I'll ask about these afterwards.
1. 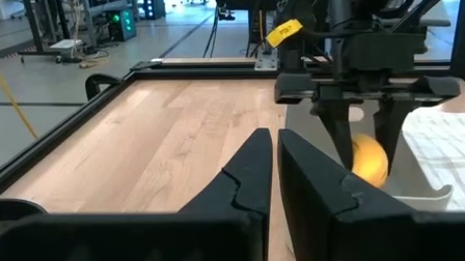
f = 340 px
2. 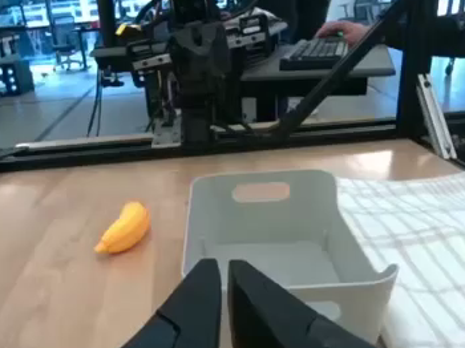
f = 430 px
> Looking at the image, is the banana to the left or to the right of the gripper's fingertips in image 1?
right
